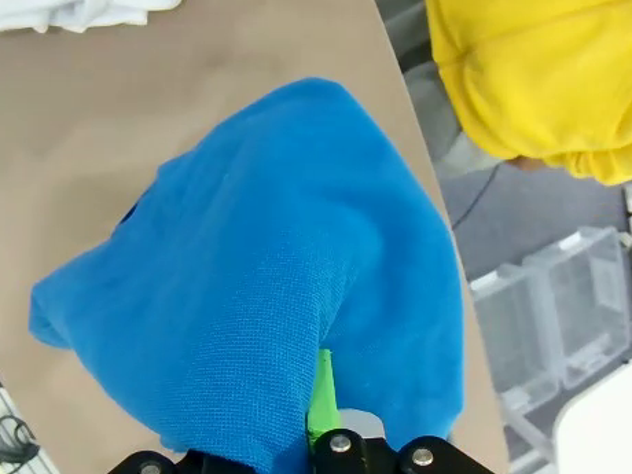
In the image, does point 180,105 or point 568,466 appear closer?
point 180,105

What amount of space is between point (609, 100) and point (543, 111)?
92 millimetres

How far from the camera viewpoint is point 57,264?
515mm

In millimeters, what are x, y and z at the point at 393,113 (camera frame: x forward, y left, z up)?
(573, -91, 145)

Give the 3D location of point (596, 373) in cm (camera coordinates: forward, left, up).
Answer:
(183.5, -119.0, -56.1)

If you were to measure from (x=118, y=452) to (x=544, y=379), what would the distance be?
1.616 m

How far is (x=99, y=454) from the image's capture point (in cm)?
56.0

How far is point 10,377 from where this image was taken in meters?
0.521

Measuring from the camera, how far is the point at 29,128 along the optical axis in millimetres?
484

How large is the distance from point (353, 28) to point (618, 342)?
178.6 cm

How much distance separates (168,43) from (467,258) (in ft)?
4.407

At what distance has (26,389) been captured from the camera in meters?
0.528

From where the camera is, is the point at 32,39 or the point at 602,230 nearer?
the point at 32,39

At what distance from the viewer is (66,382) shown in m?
0.538

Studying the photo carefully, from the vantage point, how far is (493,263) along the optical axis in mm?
1660

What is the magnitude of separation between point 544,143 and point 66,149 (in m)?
0.560

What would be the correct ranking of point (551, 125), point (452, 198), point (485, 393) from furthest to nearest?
point (452, 198) > point (485, 393) > point (551, 125)

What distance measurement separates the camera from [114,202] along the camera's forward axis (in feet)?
1.707

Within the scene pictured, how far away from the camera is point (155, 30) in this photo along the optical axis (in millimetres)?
499

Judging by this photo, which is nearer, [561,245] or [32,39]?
[32,39]

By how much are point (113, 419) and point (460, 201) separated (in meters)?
1.311

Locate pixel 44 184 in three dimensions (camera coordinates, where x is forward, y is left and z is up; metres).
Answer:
(0.499, 0.300, 0.061)

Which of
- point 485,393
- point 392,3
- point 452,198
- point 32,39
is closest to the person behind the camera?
point 32,39
